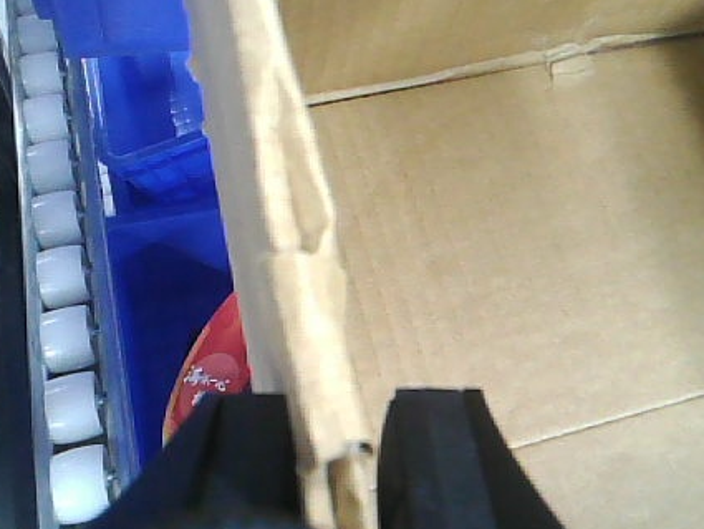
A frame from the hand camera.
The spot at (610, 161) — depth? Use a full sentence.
The spot at (610, 161) appears at a camera distance of 337 millimetres.
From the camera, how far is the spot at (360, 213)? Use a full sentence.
Seen from the camera, the spot at (360, 213) lies at a depth of 320 millimetres.
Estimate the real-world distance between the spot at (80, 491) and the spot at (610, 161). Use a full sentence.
From the spot at (80, 491) to the spot at (610, 161) it is 280 millimetres.
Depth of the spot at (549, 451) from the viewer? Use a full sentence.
The estimated depth of the spot at (549, 451) from the camera is 299 millimetres.
